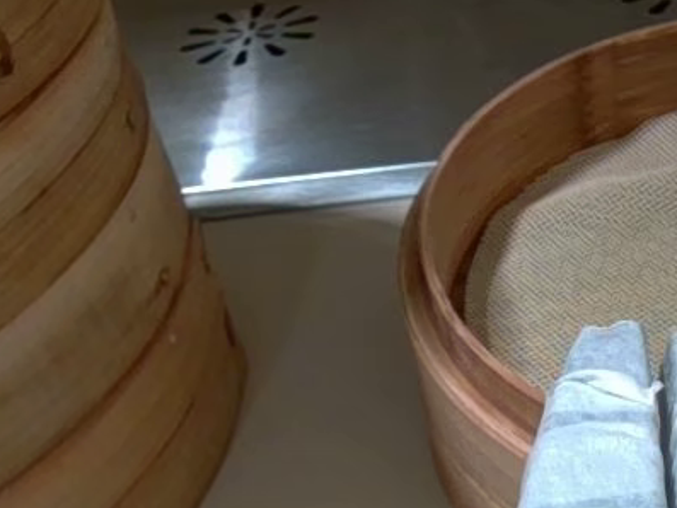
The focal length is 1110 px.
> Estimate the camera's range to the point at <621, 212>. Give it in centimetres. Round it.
38
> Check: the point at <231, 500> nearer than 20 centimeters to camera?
no
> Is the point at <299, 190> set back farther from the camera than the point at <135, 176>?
yes
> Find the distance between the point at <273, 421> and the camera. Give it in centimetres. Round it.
41
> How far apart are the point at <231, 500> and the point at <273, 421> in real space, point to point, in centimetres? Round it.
4
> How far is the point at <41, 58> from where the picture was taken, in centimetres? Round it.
31
